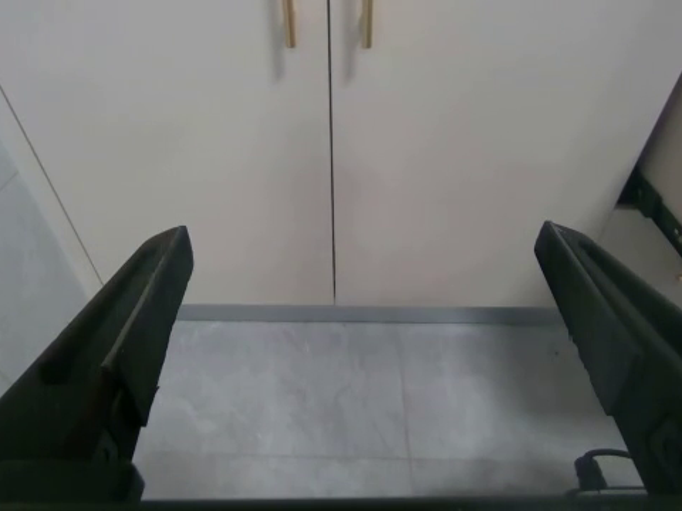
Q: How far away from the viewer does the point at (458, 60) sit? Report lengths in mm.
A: Measured from the camera, the point at (458, 60) is 548 millimeters away.
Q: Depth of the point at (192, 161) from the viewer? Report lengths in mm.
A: From where the picture was taken, the point at (192, 161) is about 646 millimeters away.
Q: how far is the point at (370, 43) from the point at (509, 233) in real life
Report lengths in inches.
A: Going straight from the point at (509, 233) to the point at (370, 43) covers 14.9 inches.
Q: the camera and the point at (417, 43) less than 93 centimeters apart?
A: yes
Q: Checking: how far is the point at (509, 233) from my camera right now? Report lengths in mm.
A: From the lens, the point at (509, 233) is about 732 millimeters away.
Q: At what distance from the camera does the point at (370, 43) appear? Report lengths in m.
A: The z-distance from the camera to the point at (370, 43) is 0.512 meters.
